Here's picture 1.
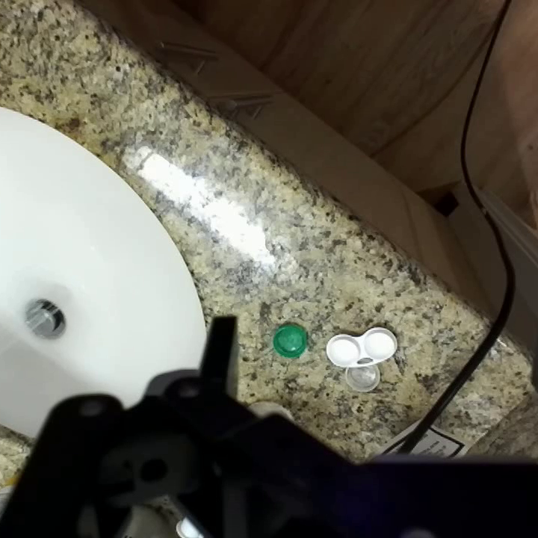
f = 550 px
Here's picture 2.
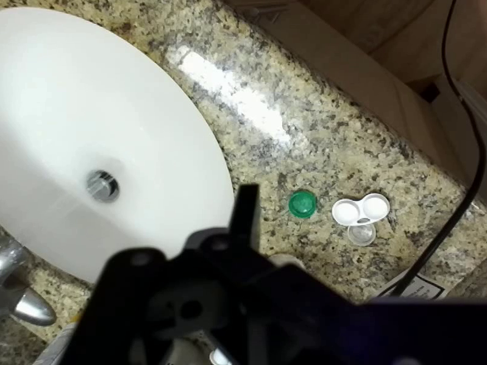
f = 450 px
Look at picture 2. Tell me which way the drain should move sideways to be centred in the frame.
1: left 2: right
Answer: 2: right
